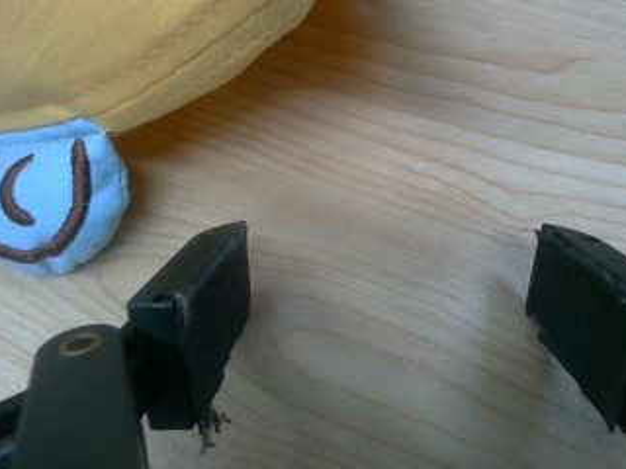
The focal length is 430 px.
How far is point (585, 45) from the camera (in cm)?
15.3
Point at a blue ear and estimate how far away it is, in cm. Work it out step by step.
Pixel: (40, 202)
Endpoints: (32, 130), (60, 274)
Size in pixels = √((60 − 32)² + (274 − 130)²) = 147 px
True size ≈ 3.6 cm
Distance = focal length × true size ÷ size in pixels = 430 × 3.6 ÷ 147 = 10.5 cm
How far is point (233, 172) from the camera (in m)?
0.125
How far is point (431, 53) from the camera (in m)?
0.150
